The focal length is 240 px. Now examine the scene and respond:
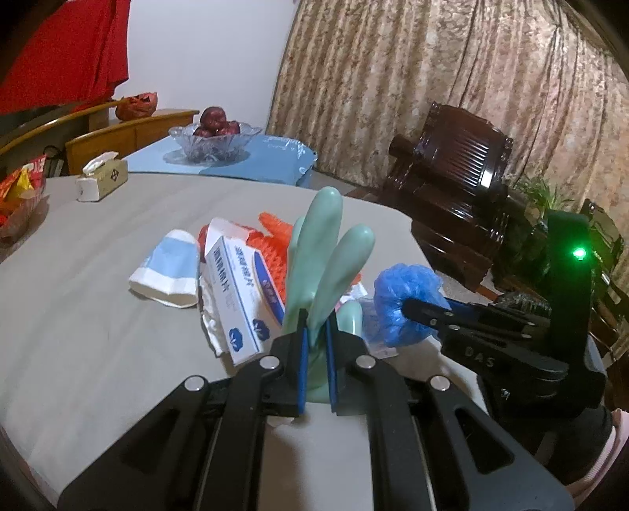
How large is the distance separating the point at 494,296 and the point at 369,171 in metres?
1.506

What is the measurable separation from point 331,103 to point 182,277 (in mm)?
2250

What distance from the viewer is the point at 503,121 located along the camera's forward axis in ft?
4.104

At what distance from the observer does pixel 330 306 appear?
4.02 inches

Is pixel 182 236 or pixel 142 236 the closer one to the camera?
pixel 182 236

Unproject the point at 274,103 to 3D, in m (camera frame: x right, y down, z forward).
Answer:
(-0.448, -1.629, 2.158)

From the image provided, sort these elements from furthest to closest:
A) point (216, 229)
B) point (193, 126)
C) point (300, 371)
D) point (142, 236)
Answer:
point (193, 126) > point (142, 236) > point (216, 229) > point (300, 371)

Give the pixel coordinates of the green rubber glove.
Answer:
(326, 267)

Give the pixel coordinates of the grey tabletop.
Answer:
[79, 315]

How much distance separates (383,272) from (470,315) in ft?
0.297

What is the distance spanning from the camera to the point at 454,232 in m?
1.156

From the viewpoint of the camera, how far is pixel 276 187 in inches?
19.66

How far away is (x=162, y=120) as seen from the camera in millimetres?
958

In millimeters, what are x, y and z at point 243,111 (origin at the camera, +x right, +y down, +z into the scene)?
(-688, -1387, 1905)

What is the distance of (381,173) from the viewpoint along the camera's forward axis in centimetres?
205.4

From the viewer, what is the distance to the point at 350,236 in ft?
0.310

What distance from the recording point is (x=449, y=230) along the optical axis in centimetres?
116.9

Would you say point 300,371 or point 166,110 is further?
point 166,110

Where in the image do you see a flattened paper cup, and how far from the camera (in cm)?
(169, 271), 21.9 cm

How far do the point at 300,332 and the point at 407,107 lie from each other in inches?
84.88
